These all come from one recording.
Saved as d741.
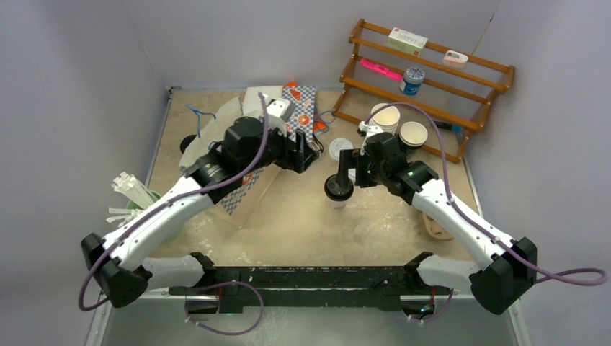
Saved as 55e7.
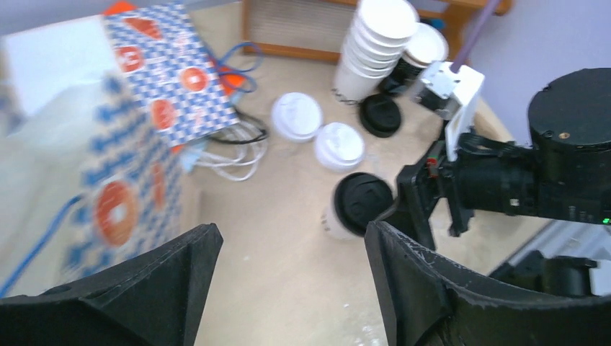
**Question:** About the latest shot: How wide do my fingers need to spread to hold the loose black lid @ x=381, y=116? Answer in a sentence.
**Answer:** My estimate is 7.9 cm.

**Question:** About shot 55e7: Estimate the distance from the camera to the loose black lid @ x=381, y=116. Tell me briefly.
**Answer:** 58.2 cm.

